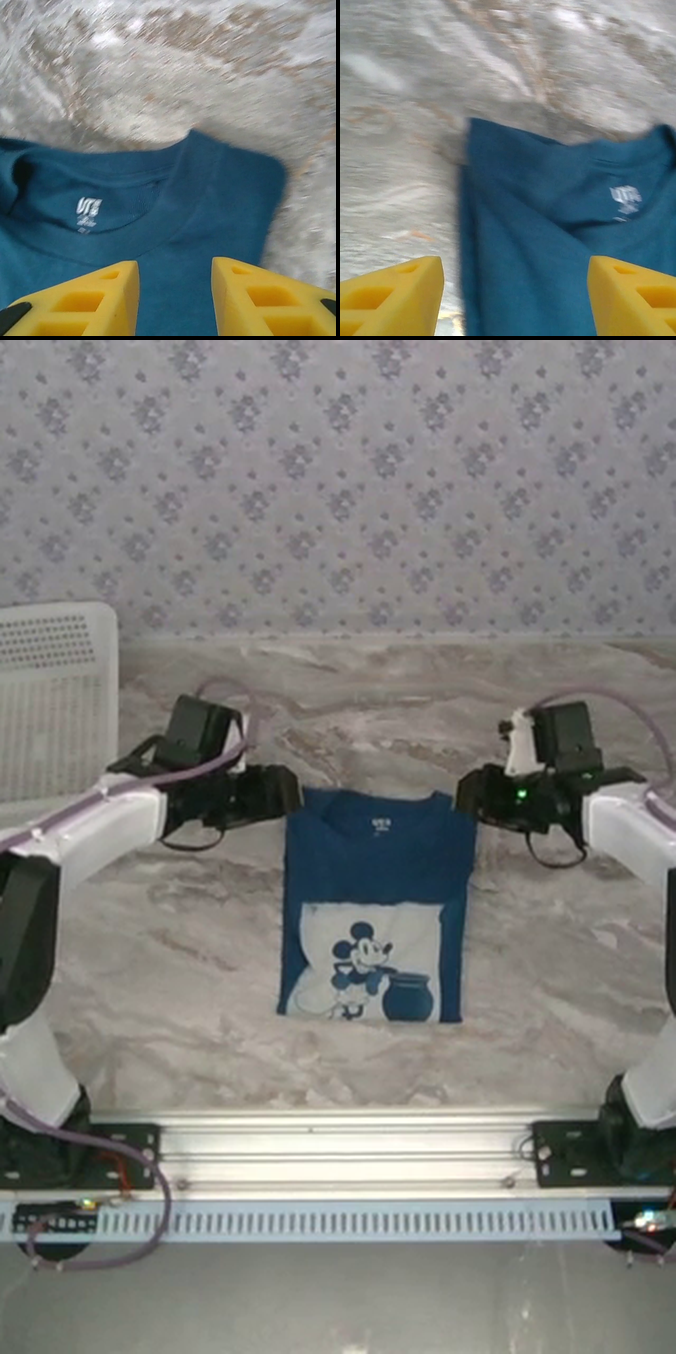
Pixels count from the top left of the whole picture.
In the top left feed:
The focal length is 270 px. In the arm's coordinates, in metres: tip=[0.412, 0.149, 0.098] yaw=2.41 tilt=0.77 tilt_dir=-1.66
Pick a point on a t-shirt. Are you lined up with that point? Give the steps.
T-shirt: at (157, 209)
Going straight down, the gripper lands at: (234, 247)
Offset right in the picture ≈ -0.046 m
Offset up in the picture ≈ 0.022 m
Picture right, in the arm's axes = (cos(yaw), sin(yaw)) = (cos(2.41), sin(2.41)) = (-0.744, 0.668)
Picture up, in the arm's axes = (-sin(yaw), cos(yaw)) = (-0.668, -0.744)
Move = offset right · picture right + offset up · picture up = -0.046 · (-0.744, 0.668) + 0.022 · (-0.668, -0.744) = (0.020, -0.047) m
Goal = tip + move = (0.412, 0.149) + (0.020, -0.047) = (0.432, 0.102) m
Length of the move = √(0.020² + (-0.047)²) = 0.051 m
Lined up (within 0.02 m)? 0.051 ≥ 0.02, so no
